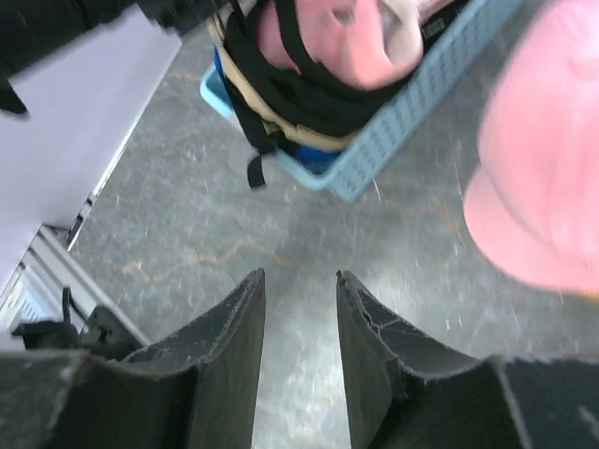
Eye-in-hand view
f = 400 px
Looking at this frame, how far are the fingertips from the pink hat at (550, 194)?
Around 5.0 inches
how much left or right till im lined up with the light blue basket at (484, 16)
Right 6.4 inches
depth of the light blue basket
Around 13.9 inches
